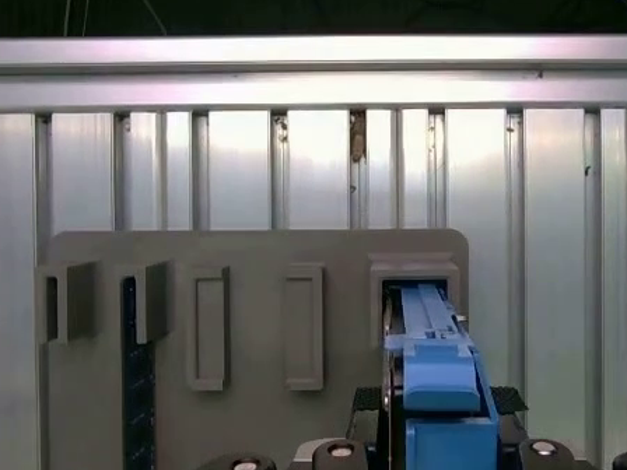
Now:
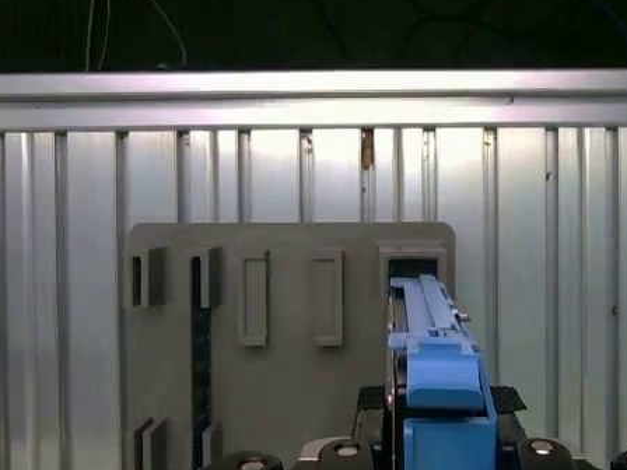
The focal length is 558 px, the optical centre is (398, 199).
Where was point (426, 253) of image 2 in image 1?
[432, 272]
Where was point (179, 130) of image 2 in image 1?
[117, 112]
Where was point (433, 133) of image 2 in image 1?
[441, 116]
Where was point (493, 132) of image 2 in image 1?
[518, 114]
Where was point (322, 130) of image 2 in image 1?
[300, 112]
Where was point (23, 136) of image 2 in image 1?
out of view
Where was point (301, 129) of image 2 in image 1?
[273, 110]
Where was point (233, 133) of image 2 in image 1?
[185, 116]
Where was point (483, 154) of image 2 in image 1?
[505, 143]
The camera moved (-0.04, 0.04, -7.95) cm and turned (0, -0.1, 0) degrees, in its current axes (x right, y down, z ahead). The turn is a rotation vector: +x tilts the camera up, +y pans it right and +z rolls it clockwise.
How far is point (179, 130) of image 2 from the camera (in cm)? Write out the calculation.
In image 1: (117, 112)
Lens distortion: small
Without the rotation = (117, 112) rotated by (0, 0.1, 0) degrees = (118, 112)
Parallax in x = 118 - 179 = -61 px
Pixels from centre = 118 - 398 = -280 px
Depth = (focal length × move right - pixels from centre × move ahead) / parallax = (558 × (-0.04) - (-280) × (-7.95)) / (-61) = (-22.32 - 2226) / (-61) = -2248.32 / (-61) = 36.9 cm
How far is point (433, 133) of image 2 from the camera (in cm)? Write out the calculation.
In image 1: (441, 116)
Lens distortion: small
Without the rotation = (441, 116) rotated by (0, 0.1, 0) degrees = (442, 116)
Parallax in y = 116 - 133 = -17 px
Pixels from centre = 116 - 199 = -83 px
Depth = (focal length × move down - pixels from centre × move ahead) / parallax = (558 × 0.04 - (-83) × (-7.95)) / (-17) = (22.32 - 659.85) / (-17) = -637.53 / (-17) = 37.5 cm
